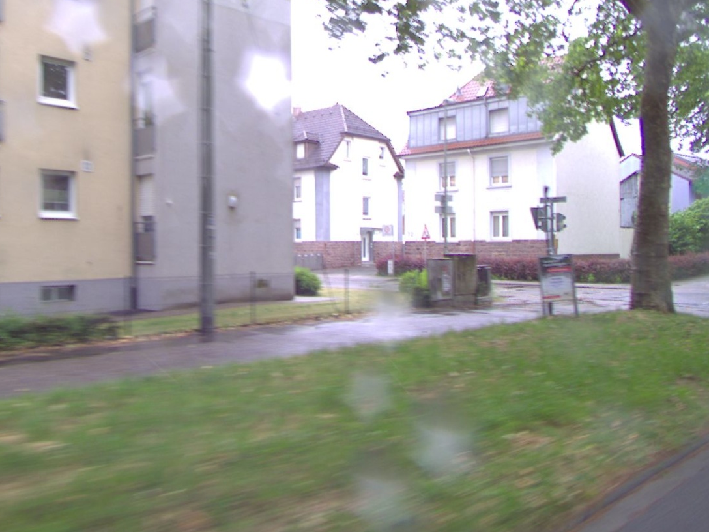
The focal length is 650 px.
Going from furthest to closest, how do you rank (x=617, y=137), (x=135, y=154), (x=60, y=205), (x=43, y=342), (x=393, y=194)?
(x=393, y=194) → (x=617, y=137) → (x=135, y=154) → (x=60, y=205) → (x=43, y=342)

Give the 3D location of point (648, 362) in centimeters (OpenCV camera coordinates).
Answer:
(316, 100, 774)

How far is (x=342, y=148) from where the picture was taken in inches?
1901

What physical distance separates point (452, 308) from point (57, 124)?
11.0 metres

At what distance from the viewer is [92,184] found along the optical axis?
1585 centimetres

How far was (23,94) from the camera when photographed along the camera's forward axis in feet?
47.3

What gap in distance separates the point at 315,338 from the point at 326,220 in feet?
118

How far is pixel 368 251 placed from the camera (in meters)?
51.1

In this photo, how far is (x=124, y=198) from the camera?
1656 centimetres

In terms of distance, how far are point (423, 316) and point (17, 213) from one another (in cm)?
981

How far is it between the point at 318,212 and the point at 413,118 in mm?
9644

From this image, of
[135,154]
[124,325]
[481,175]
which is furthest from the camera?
[481,175]

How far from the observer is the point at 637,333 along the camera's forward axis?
10932 millimetres

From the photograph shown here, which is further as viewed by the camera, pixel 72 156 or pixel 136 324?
pixel 72 156

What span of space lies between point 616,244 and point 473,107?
1253cm

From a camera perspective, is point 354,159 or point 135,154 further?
point 354,159

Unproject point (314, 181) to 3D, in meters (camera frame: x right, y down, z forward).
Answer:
(-2.95, -5.93, 47.22)

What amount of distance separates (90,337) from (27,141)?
6361mm

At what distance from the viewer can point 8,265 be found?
46.7 feet

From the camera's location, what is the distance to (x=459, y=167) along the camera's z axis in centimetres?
4010

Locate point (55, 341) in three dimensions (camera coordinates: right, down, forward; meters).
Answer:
(-4.99, 1.24, 10.26)

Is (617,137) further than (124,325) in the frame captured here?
Yes

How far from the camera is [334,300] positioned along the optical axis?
740 inches
